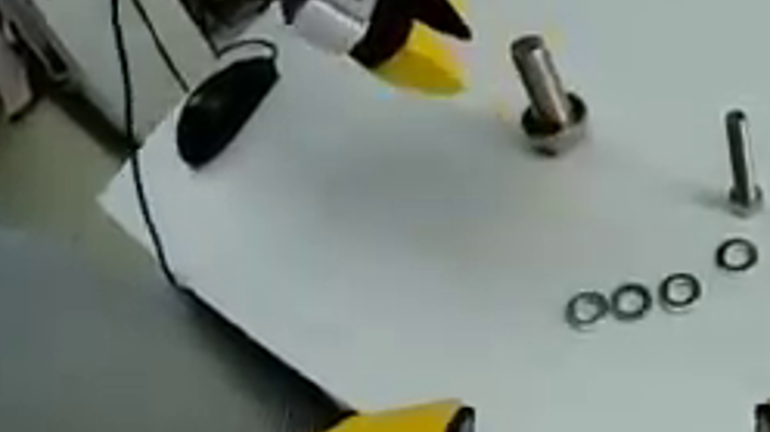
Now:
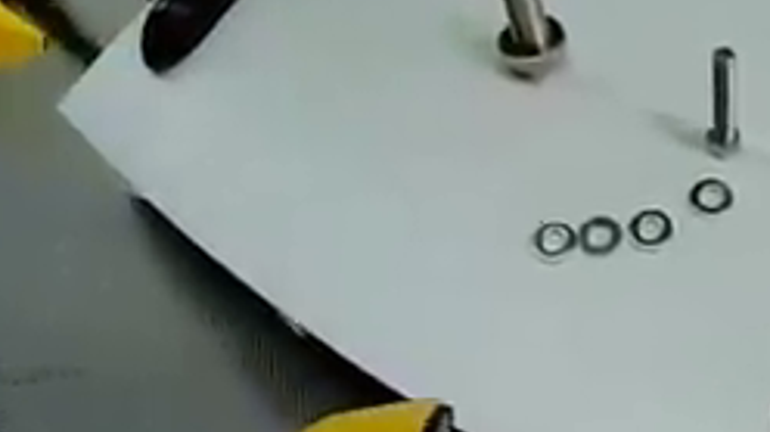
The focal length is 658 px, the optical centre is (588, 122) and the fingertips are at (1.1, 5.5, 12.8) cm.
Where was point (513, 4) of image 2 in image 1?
[532, 84]
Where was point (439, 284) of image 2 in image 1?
[478, 358]
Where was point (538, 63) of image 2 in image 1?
[561, 139]
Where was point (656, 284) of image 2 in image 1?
[687, 345]
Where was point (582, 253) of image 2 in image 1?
[614, 320]
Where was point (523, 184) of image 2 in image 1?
[553, 258]
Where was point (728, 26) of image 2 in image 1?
[742, 86]
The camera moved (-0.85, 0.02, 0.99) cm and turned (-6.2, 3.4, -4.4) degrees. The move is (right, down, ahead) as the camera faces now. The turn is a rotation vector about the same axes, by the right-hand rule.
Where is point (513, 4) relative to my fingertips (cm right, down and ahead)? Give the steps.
Same point in image 1: (532, 84)
Lens distortion: too large to triangulate
Depth by eye ≈ 32.7 cm
Right of the camera = (x - centre x) · depth / focal length = (513 - 588) · 32.7 / 658 = -3.7 cm
Down from the camera = (y - centre y) · depth / focal length = (4 - 122) · 32.7 / 658 = -5.9 cm
From the fingertips = (right, down, depth) - fingertips = (-3.7, -5.9, 32.7) - (1.1, 5.5, 12.8) = (-4.8, -11.4, 19.9) cm
Between the fingers? no
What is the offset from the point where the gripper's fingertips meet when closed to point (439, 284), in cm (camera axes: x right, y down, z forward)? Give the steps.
Same point in image 1: (478, 358)
Lens distortion: too large to triangulate
Depth by eye ≈ 28.4 cm
Right of the camera ≈ -6.7 cm
Down from the camera ≈ 7.3 cm
From the fingertips = (right, down, depth) - fingertips = (-6.7, 7.3, 28.4) - (1.1, 5.5, 12.8) = (-7.8, 1.8, 15.6) cm
Between the fingers? no
